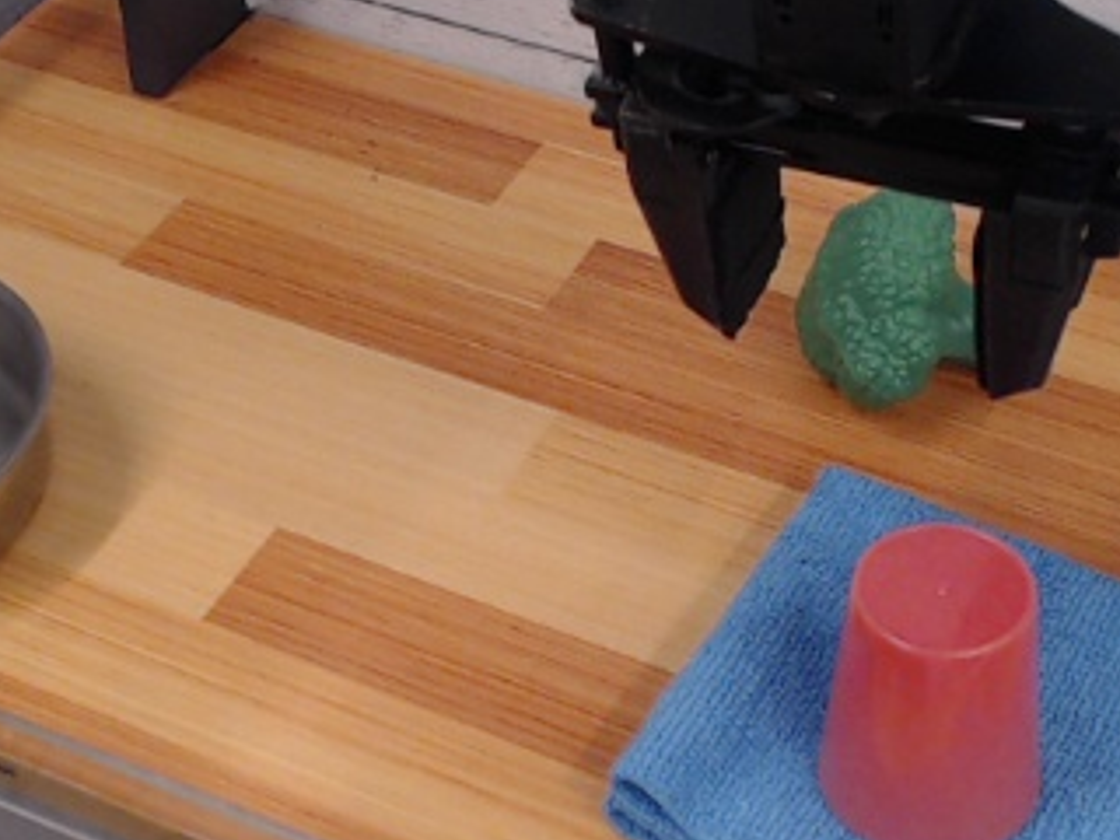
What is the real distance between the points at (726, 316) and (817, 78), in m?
0.065
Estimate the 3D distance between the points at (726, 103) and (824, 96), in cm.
3.1
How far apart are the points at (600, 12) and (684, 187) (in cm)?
3.3
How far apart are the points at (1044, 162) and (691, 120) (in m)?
0.060
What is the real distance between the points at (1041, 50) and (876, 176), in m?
0.036
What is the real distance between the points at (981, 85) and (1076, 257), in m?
0.031
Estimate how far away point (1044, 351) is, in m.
0.353
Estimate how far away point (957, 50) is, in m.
0.331
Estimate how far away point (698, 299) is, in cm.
38.5
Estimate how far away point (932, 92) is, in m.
0.326
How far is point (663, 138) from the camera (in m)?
0.354
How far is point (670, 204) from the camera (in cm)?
36.6
